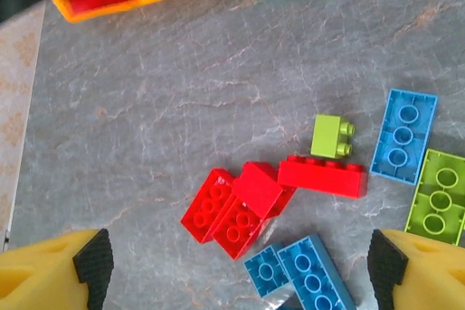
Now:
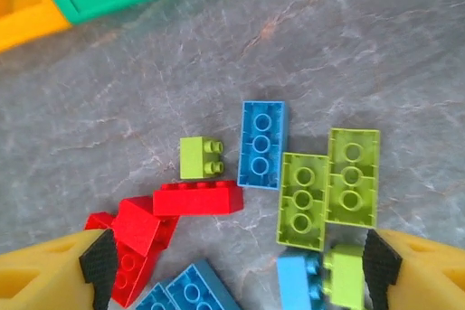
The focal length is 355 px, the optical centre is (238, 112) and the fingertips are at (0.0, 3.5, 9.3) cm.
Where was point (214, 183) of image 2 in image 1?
[346, 166]
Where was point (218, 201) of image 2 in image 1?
[347, 184]
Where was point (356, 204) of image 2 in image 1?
out of view
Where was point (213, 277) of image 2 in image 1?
[324, 254]
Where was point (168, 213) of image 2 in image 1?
[292, 184]
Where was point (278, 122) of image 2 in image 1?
[427, 116]
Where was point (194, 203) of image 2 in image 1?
[321, 180]
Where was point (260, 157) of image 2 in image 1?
[400, 149]
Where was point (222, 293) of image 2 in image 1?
[331, 270]
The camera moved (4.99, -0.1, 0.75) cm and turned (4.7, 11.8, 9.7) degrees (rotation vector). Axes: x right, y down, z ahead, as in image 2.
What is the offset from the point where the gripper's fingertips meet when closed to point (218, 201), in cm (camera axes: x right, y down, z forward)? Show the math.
In image 1: (347, 184)
Lens distortion: small
Corrected for the turn = (347, 184) rotated by (-4.7, -11.8, -9.7) degrees = (285, 198)
Shift in x = 285 - 218 = 67 px
Pixels from centre = 285 - 238 = 47 px
Depth = (focal length · move right - pixels from centre · move ahead) / shift = (355 · 4.99 - 47 · 0.75) / 67 = (1771.45 - 35.25) / 67 = 1736.2 / 67 = 25.9 cm
Right of the camera = (x - centre x) · depth / focal length = (218 - 238) · 25.9 / 355 = -1.5 cm
Down from the camera = (y - centre y) · depth / focal length = (201 - 112) · 25.9 / 355 = 6.5 cm
Offset = (right, down, depth) - fingertips = (-1.5, 6.5, 25.9) - (0.0, 3.5, 9.3) = (-1.5, 3.0, 16.6) cm
Between the fingers? no
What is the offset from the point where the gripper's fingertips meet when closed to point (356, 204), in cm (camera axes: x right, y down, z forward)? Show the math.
In image 1: out of view, so can't triangulate
Depth ≈ 23.5 cm
Right of the camera = (x - centre x) · depth / focal length = (356 - 238) · 23.5 / 355 = 7.8 cm
Down from the camera = (y - centre y) · depth / focal length = (204 - 112) · 23.5 / 355 = 6.1 cm
Offset = (right, down, depth) - fingertips = (7.8, 6.1, 23.5) - (0.0, 3.5, 9.3) = (7.8, 2.6, 14.2) cm
Between the fingers? no
